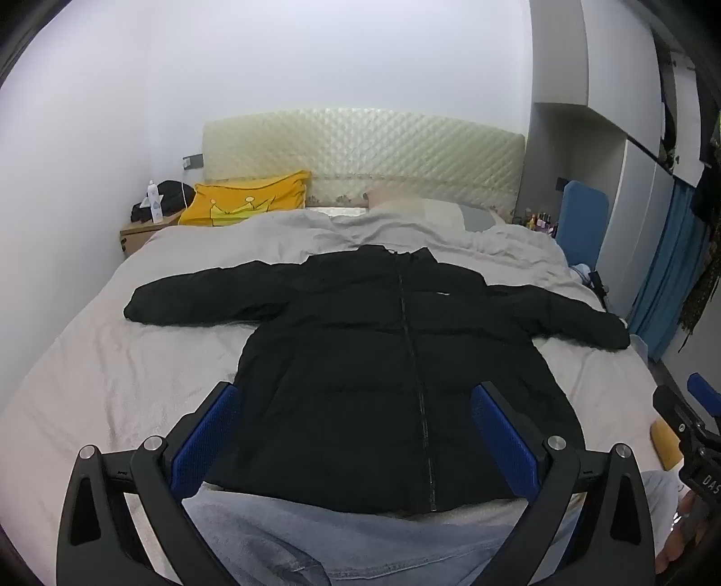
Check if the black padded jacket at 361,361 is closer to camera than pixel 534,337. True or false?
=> true
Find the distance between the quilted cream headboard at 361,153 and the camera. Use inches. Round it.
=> roughly 49 inches
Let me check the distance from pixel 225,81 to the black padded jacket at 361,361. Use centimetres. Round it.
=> roughly 163 centimetres
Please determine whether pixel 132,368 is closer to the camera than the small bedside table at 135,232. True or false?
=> true
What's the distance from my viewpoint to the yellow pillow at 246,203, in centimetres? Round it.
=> roughly 116 centimetres
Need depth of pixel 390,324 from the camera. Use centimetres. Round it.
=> roughly 54 centimetres
